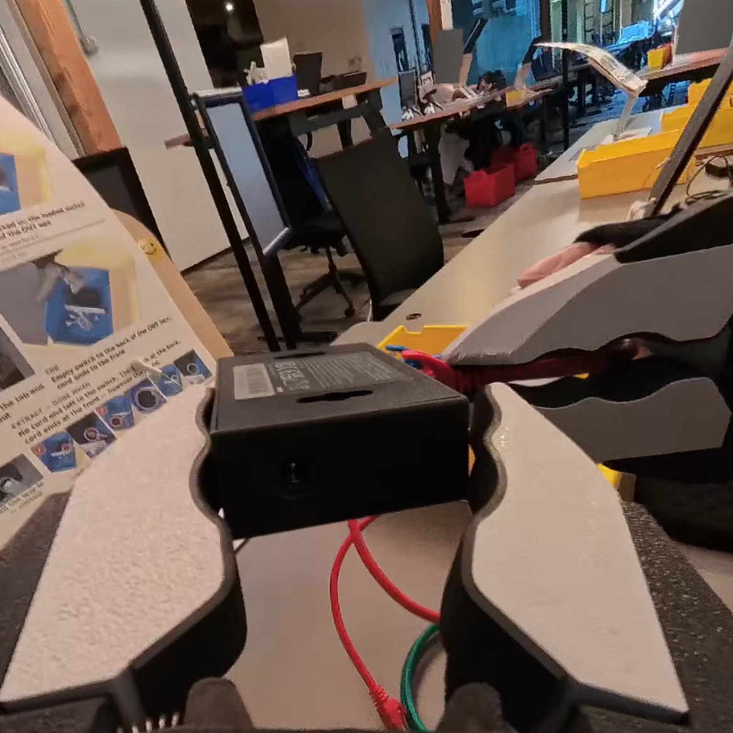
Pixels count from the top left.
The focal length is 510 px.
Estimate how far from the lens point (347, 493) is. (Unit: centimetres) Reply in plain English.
From the lens, point (347, 493) is about 10.3 cm away.
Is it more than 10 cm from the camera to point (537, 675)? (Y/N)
N
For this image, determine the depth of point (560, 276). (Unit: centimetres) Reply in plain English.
Point (560, 276) lies at roughly 15.4 cm from the camera.
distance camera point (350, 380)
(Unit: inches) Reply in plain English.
From where the picture was taken, point (350, 380) is about 4.9 in away.
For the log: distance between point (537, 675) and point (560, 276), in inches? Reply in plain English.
The real-world distance between point (537, 675) and point (560, 276) is approximately 4.7 in.
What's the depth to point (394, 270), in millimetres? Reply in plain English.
The estimated depth of point (394, 270) from the camera is 1571 mm.
